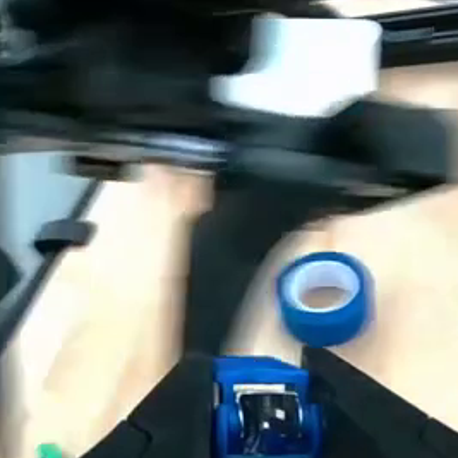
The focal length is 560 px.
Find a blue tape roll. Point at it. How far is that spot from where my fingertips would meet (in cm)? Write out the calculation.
Where the fingertips would meet: pixel (254, 371), depth ≈ 10.9 cm
Blue tape roll: pixel (326, 325), depth ≈ 34.0 cm
Forward = object depth − fingertip depth = 34.0 − 10.9 = 23.1 cm
Right of the fingertips ≈ 6.6 cm
Down from the fingertips ≈ 1.1 cm
Straight-line distance = √(forward² + right² + down²) = √(23.1² + 6.6² + 1.1²) = 24.0 cm
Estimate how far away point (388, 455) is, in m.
0.07
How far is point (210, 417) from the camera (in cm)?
7.9
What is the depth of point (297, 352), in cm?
35.5
